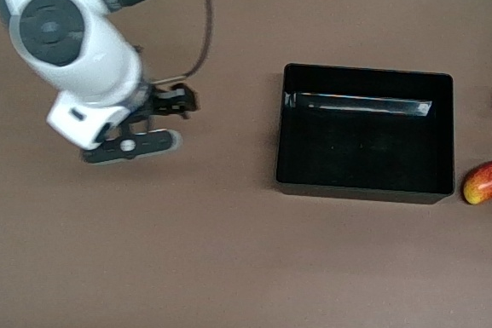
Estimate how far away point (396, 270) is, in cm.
104.2
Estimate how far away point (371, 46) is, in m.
1.20
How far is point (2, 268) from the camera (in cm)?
104.1
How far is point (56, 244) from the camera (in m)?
1.05
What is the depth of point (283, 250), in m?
1.06
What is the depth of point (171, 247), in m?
1.05
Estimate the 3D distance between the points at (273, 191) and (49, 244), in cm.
43.7
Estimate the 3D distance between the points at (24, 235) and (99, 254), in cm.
15.2
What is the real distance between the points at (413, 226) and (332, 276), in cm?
18.4
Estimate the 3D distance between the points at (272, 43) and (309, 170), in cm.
29.9
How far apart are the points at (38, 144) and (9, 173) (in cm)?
7.8
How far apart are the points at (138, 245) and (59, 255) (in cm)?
14.8
